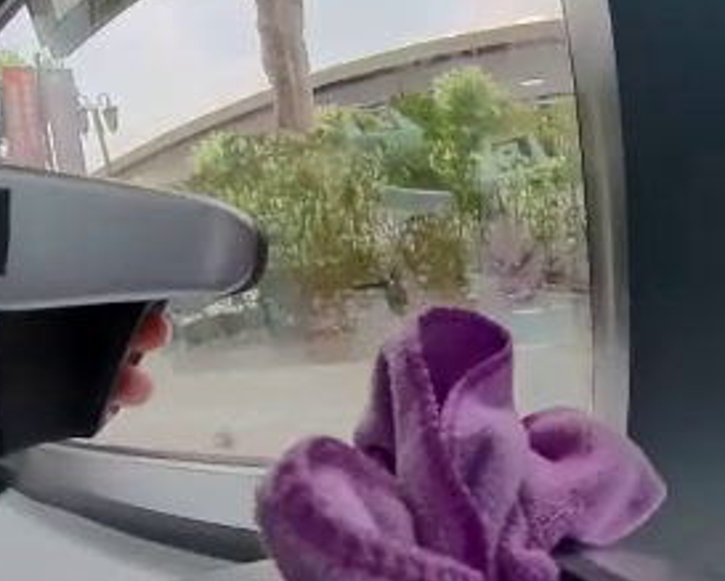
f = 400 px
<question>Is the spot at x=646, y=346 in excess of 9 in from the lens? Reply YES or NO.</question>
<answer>NO</answer>
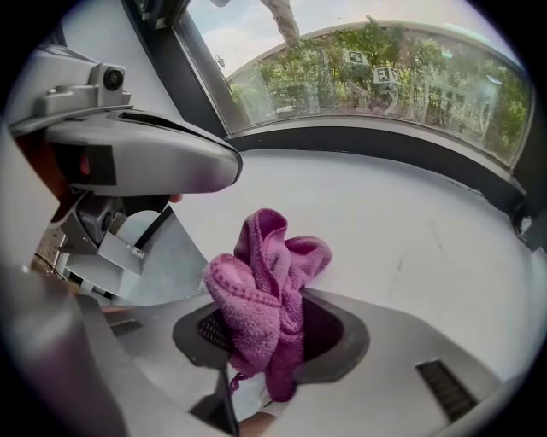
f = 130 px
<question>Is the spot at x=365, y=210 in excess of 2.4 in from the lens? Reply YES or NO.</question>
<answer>YES</answer>
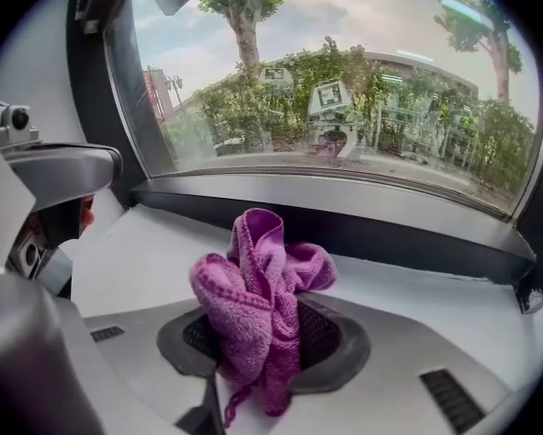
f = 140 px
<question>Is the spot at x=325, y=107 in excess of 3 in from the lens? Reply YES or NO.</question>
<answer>YES</answer>
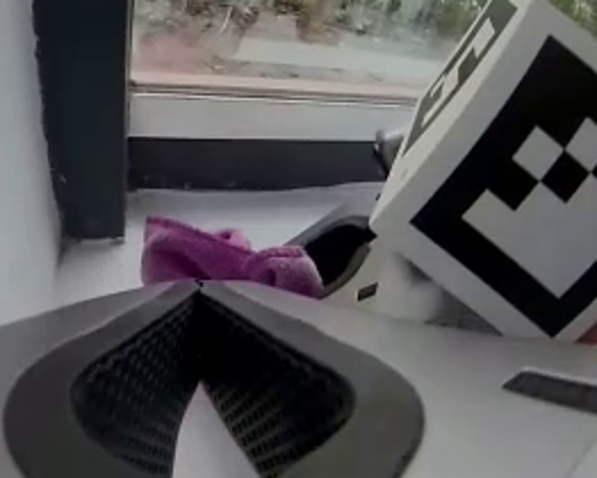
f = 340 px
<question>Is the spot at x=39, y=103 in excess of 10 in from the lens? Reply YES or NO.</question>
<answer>NO</answer>
